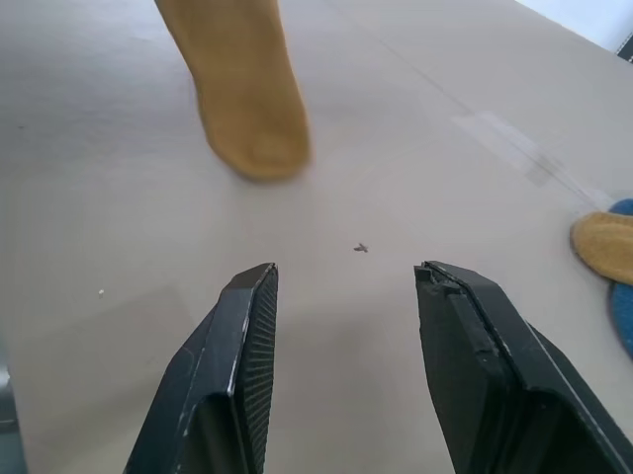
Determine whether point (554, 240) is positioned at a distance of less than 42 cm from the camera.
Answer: yes
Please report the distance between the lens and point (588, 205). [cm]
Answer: 30.9
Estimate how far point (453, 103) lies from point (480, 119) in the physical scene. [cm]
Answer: 3.1
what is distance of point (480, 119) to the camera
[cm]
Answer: 36.8
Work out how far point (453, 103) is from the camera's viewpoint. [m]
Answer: 0.379
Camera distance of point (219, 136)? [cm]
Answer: 26.0
